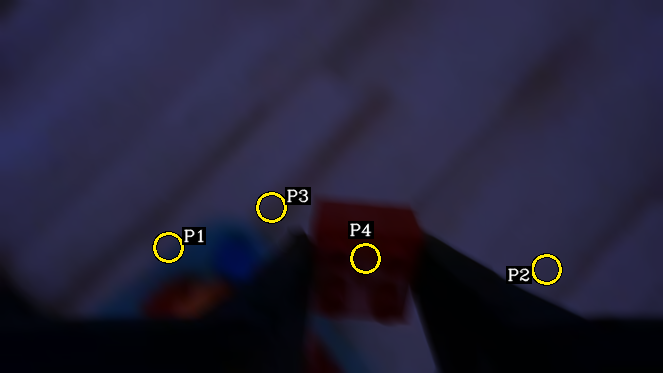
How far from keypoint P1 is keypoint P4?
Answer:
23.4 centimeters
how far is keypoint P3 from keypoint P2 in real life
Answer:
22.8 centimeters
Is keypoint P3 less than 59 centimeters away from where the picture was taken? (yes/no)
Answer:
yes
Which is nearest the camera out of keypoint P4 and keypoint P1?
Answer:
keypoint P4
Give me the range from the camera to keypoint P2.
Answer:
26.8 centimeters
